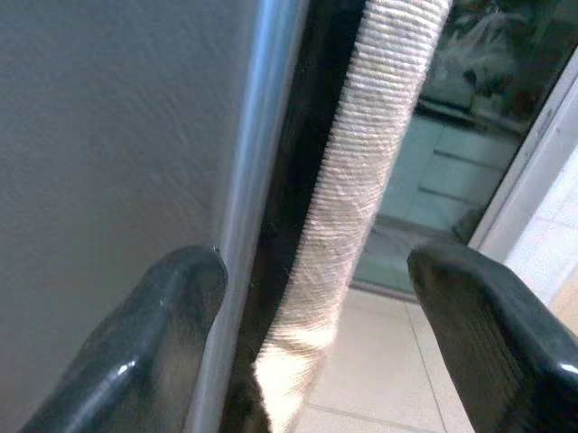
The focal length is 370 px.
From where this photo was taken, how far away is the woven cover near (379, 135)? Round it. 9 cm
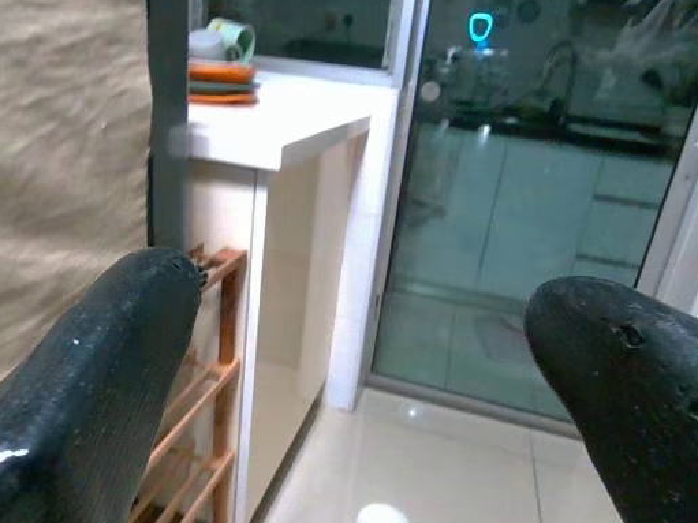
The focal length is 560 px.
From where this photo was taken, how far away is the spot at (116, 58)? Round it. 43 cm
